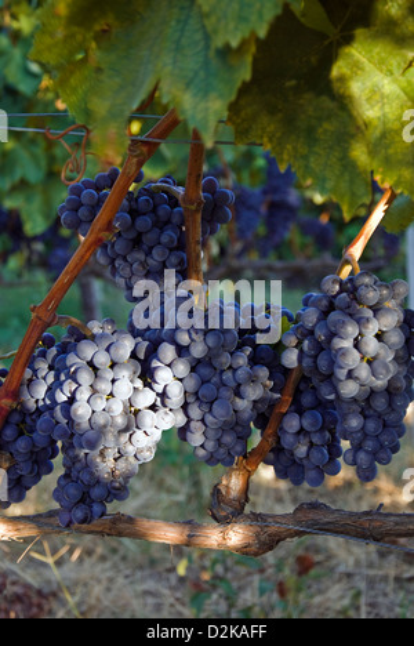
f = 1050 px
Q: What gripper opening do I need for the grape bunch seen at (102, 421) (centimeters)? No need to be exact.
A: About 9 centimeters
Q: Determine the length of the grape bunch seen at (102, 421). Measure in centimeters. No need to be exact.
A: About 15 centimeters
